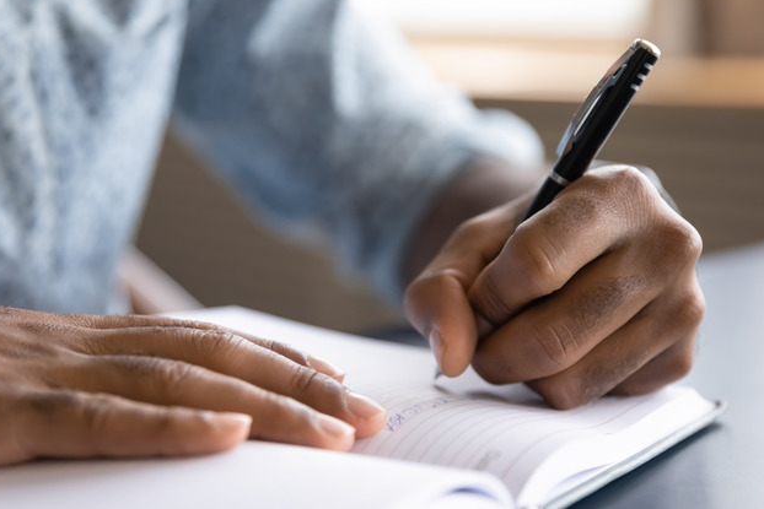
- Who's farther from the camera here, the spot at x=6, y=248 or the spot at x=587, y=314? Answer in a sentence.
- The spot at x=6, y=248 lies farther out.
- What is the depth value of the pen at pixel x=595, y=123? Round it. Tell me briefly.
- 46 cm, roughly.
- What's the distance to the spot at x=318, y=405 from the camera position? Round it. Tell me briefly.
- About 40 cm from the camera.
- Depth of the spot at x=660, y=310 from the viewer? Round it. Answer in a sentence.
- That's 45 cm.
- How much distance lies between the pen at pixel x=595, y=123 and the spot at x=660, y=310, point to point? Round it. Tell me briefly.
- approx 6 cm
